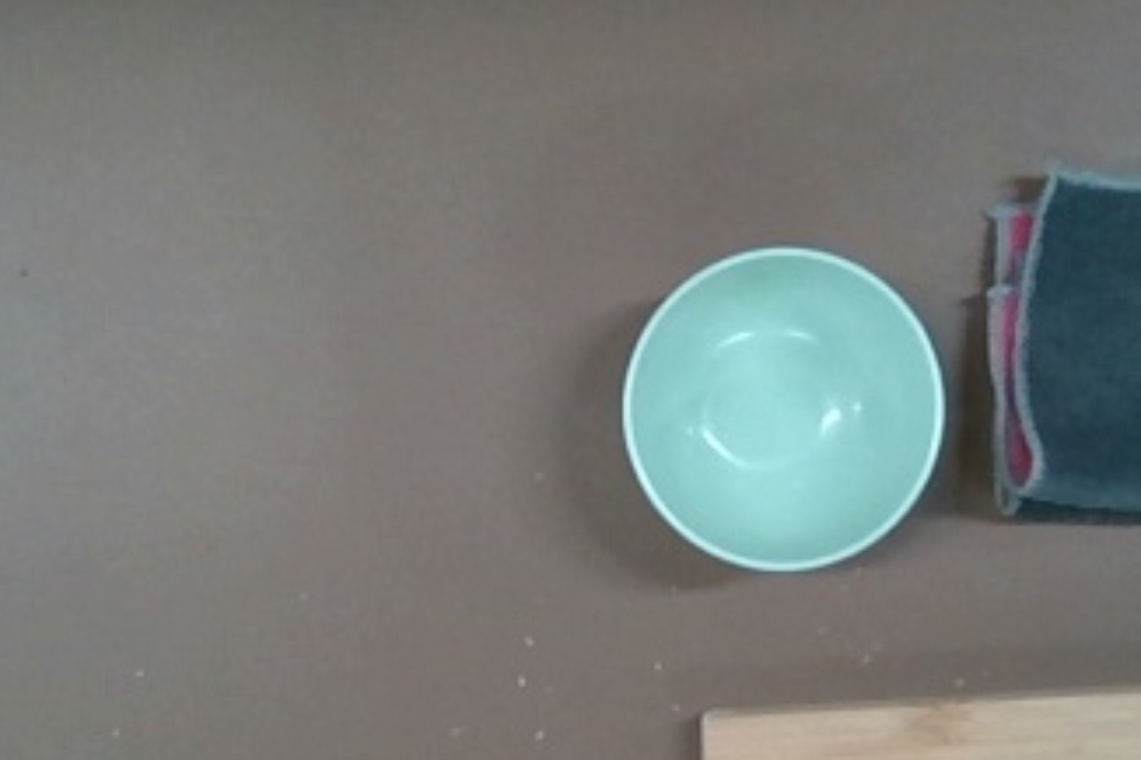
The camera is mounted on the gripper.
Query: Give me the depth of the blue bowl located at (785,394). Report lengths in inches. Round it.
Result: 21
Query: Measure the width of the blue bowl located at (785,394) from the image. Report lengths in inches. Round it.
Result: 5
